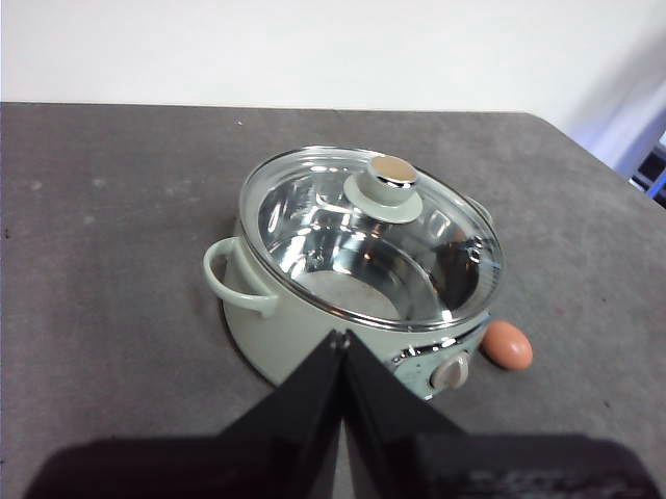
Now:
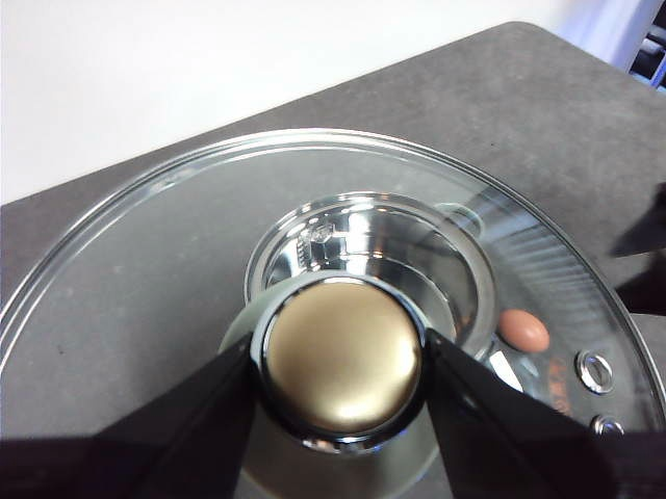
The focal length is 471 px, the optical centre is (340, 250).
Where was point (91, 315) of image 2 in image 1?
[54, 214]
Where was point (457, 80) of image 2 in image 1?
[470, 138]
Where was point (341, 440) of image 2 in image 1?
moved
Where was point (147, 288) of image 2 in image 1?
[123, 208]
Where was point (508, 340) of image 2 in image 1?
[490, 351]
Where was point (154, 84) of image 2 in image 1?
[195, 38]
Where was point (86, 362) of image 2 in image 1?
[33, 252]
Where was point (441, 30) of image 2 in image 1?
[464, 96]
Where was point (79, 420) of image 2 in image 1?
[4, 302]
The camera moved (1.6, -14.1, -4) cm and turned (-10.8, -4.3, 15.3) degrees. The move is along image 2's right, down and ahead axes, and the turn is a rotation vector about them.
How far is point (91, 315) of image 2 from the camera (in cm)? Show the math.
Match in image 1: (54, 214)
Lens distortion: small
Corrected for the turn = (54, 214) rotated by (10.8, 4.3, -15.3) degrees = (85, 198)
Disparity in y = 198 − 315 = -117 px
Pixels from centre = 198 − 250 = -52 px
Depth = (focal length × move down − pixels from centre × move ahead) ÷ disparity = (471 × (-14.1) − (-52) × (-4)) ÷ (-117) = (-6641.1 − 208) ÷ (-117) = -6849.1 ÷ (-117) = 58.5 cm
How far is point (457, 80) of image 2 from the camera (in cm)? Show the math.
Match in image 1: (470, 138)
Lens distortion: small
Corrected for the turn = (470, 138) rotated by (10.8, 4.3, -15.3) degrees = (469, -4)
Disparity in y = -4 − 80 = -84 px
Pixels from centre = -4 − 250 = -254 px
Depth = (focal length × move down − pixels from centre × move ahead) ÷ disparity = (471 × (-14.1) − (-254) × (-4)) ÷ (-84) = (-6641.1 − 1016) ÷ (-84) = -7657.1 ÷ (-84) = 91.2 cm
